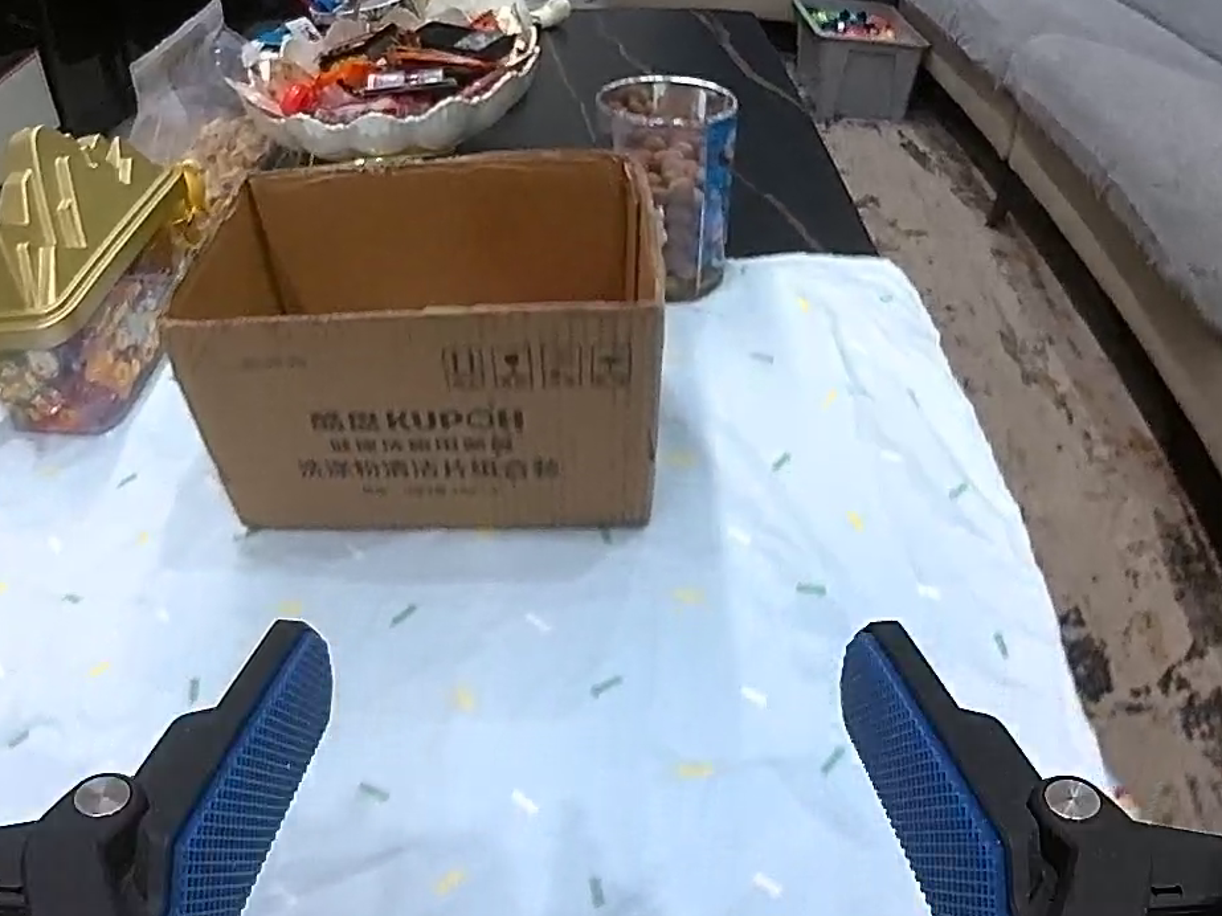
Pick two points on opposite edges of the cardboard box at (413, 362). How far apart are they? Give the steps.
Actual span ≈ 20.6 cm
Edge pixels: (411, 163), (415, 527)
Span in pixels = √((415 − 411)² + (527 − 163)²) = 364 px
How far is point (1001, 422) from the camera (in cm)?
105.3
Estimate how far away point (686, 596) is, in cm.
41.0
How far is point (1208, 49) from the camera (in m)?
1.247
